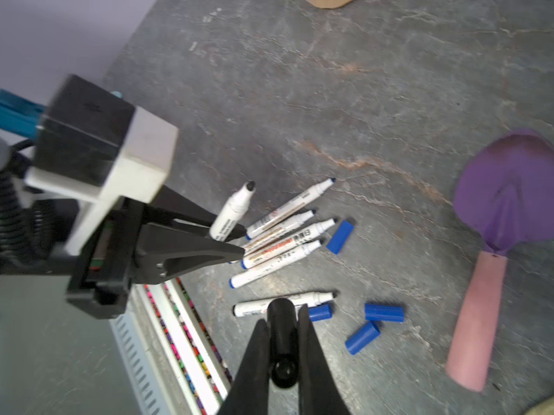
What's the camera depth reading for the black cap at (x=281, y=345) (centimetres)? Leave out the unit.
8.7
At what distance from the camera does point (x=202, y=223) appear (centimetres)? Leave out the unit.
18.8
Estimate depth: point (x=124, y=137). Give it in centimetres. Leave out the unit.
9.9
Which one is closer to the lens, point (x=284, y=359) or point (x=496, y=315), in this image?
point (x=284, y=359)
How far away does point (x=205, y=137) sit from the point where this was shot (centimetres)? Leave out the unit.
35.0
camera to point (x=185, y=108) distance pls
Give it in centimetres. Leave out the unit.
37.4
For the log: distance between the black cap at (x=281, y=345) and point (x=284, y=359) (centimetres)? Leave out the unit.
0.4
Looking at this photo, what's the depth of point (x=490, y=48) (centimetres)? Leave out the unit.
22.1
